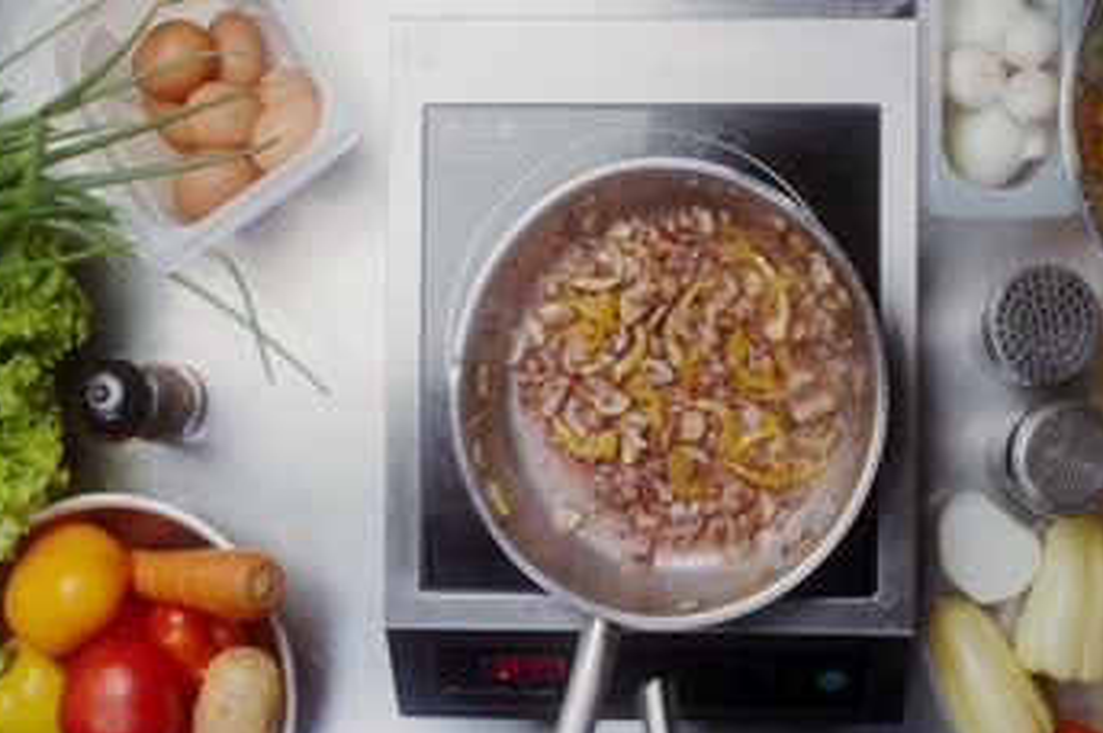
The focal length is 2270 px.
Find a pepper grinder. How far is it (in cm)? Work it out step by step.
Position in the image: (139, 400)
Opposite edges: (75, 397), (204, 406)
Size in pixels = sqrt((204 - 75)^2 + (406 - 397)^2) = 129 px
Physical size: about 7.4 cm
Depth = focal length * physical size / size in pixels = 2270 * 7.4 / 129 = 130.2 cm
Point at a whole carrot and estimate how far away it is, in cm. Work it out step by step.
Position in the image: (210, 580)
Opposite edges: (133, 570), (281, 589)
Size in pixels = sqrt((281 - 133)^2 + (589 - 570)^2) = 149 px
Physical size: about 8.3 cm
Depth = focal length * physical size / size in pixels = 2270 * 8.3 / 149 = 126.4 cm
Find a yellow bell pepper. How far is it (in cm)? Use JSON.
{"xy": [20, 708], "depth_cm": 127.8}
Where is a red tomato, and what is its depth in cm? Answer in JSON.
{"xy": [120, 705], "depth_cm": 123.8}
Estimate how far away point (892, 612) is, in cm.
129.1
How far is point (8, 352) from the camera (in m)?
1.26
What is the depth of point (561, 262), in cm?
130.8
